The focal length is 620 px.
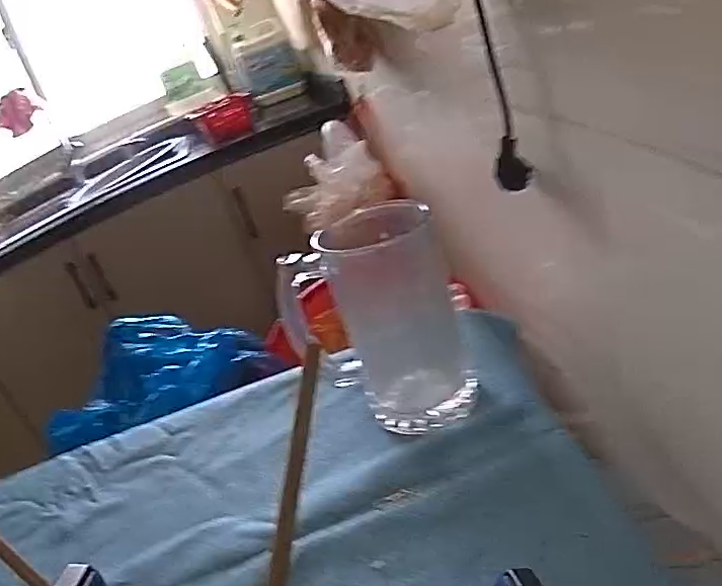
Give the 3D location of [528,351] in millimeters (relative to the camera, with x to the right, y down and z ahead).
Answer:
(228, 74, 826)

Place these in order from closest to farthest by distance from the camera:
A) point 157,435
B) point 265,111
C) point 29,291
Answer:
point 157,435 < point 29,291 < point 265,111

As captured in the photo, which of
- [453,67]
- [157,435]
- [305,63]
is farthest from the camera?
[305,63]

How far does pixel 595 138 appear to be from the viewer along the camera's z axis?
0.464 meters

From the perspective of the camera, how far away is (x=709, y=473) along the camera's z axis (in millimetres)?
438

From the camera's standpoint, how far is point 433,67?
75.3 cm

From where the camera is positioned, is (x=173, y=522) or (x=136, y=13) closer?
(x=173, y=522)

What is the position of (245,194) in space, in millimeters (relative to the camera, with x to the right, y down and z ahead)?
(-255, -226, 1382)

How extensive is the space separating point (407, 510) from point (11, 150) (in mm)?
1871

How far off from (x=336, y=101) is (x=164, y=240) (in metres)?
0.499

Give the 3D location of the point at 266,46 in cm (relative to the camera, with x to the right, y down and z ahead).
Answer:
(-24.4, -70.3, 164.1)

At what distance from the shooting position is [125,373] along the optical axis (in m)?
0.905

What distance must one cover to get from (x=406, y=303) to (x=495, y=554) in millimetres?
166

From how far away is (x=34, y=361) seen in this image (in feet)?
4.570

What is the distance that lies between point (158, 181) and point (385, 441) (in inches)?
41.89

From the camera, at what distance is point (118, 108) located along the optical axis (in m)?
1.775

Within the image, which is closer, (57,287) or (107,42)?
(57,287)

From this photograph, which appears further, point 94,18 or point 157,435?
point 94,18

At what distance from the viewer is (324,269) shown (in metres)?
0.414

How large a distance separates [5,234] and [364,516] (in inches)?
59.34

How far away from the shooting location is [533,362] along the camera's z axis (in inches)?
31.91

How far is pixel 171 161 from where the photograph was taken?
4.556 feet

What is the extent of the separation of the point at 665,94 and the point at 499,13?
8.55 inches
